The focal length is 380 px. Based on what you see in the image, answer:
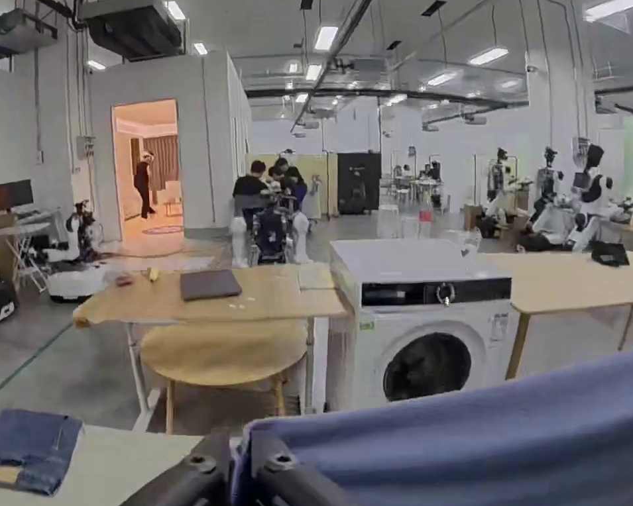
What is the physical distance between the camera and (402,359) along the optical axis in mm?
1301

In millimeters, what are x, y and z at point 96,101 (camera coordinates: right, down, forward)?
(-3502, -2598, 5184)

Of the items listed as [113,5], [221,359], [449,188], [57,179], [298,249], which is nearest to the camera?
[221,359]

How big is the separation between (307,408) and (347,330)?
0.569 meters

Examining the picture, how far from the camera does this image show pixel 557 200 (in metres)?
4.668

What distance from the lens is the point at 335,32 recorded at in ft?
20.032

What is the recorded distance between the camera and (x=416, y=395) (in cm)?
136.1

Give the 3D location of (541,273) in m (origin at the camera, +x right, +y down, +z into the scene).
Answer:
(1.092, 0.085, 1.643)

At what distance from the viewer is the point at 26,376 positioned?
1784 millimetres

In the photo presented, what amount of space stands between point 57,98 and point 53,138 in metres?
0.640

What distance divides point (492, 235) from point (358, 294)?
579.3 cm

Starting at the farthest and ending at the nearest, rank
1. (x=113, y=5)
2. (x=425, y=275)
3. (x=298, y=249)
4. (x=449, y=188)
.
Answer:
(x=449, y=188), (x=113, y=5), (x=298, y=249), (x=425, y=275)

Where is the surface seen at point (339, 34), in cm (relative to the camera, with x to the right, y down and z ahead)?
(61.0, -411.0, 644.6)

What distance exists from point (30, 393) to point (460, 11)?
10277mm

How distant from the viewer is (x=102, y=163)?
5432 mm

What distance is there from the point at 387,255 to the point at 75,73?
5795 millimetres

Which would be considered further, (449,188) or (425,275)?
(449,188)

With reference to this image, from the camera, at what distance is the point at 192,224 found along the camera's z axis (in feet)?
19.268

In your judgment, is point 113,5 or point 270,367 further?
point 113,5

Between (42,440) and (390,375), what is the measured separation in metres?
1.122

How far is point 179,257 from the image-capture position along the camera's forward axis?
447.8 cm

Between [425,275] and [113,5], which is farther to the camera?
[113,5]

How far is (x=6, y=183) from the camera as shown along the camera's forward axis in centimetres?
394.9
